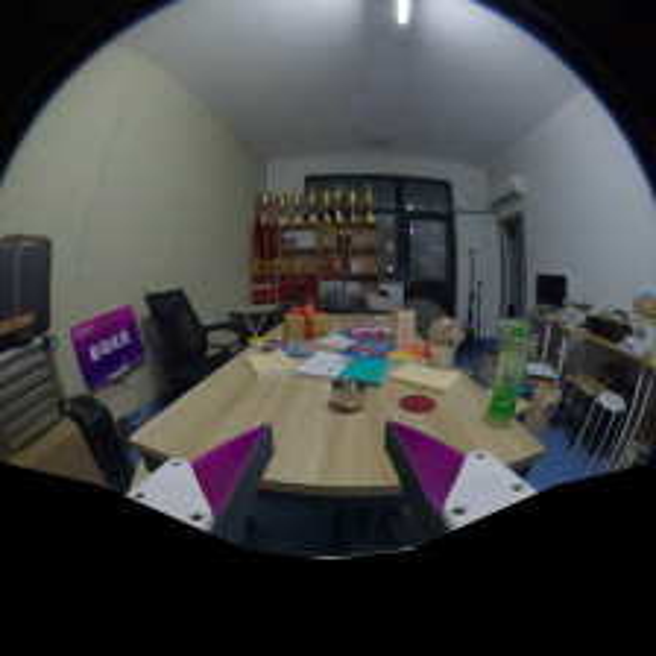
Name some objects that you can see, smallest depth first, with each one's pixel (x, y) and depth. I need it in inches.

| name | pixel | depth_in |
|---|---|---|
| green plastic bottle | [513, 352] | 16.3 |
| metal bowl | [349, 393] | 21.2 |
| dark red round coaster | [411, 402] | 22.9 |
| yellow notepad | [431, 379] | 27.1 |
| teal folder | [367, 370] | 30.3 |
| yellow notepad | [273, 361] | 32.9 |
| gold gift box | [294, 326] | 44.4 |
| black office chair | [183, 344] | 58.7 |
| black office chair | [332, 303] | 105.6 |

